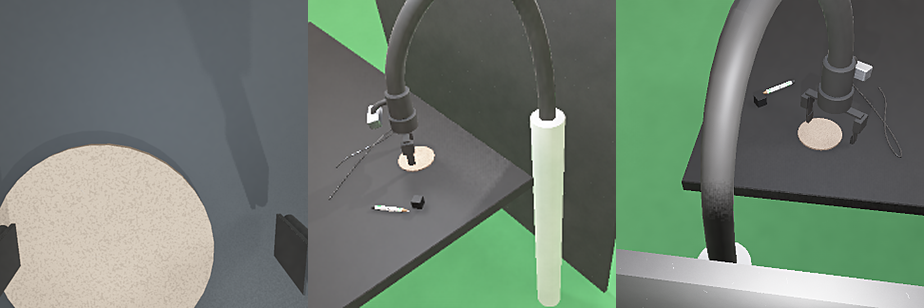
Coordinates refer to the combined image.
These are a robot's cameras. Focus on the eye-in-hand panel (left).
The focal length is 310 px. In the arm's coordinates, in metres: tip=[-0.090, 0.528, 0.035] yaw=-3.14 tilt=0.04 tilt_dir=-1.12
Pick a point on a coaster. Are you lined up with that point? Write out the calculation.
Coaster: pixel (107, 232)
Spot straight below the gripper: (148, 229)
Gap right in the image ≈ -0.017 m
Gap up in the image ≈ -0.001 m
Image right, in the arm's axes = (cos(yaw), sin(yaw)) = (cos(-3.14), sin(-3.14)) = (-1.000, -0.002)
Image up, in the arm's axes = (-sin(yaw), cos(yaw)) = (0.002, -1.000)
Move = gap right · image right + gap up · image up = -0.017 · (-1.000, -0.002) + (-0.001) · (0.002, -1.000) = (0.017, 0.001) m
Goal = tip + move = (-0.090, 0.528) + (0.017, 0.001) = (-0.073, 0.529) m
Length of the move = √(0.017² + 0.001²) = 0.017 m
Lined up (within 0.02 m)? 0.017 < 0.02, so yes
